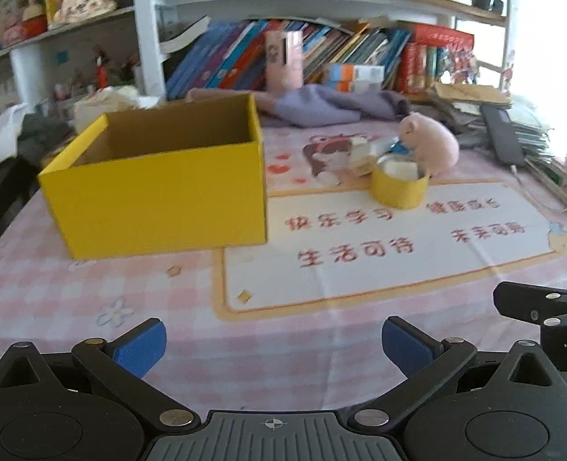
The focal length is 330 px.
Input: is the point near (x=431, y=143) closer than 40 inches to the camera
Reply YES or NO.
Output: YES
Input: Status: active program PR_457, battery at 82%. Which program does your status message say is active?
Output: PR_457
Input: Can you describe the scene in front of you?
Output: I'm looking across a table with a pale pink patterned covering, which has a white panel with rows of dark red characters on it. An open yellow box stands on the left, and a yellow ring with a pink plush item beside it is further back on the right. Behind them are a row of books, a dark cloth and other clutter, and black gripper parts show along the bottom edge.
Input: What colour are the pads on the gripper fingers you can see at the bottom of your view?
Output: Blue
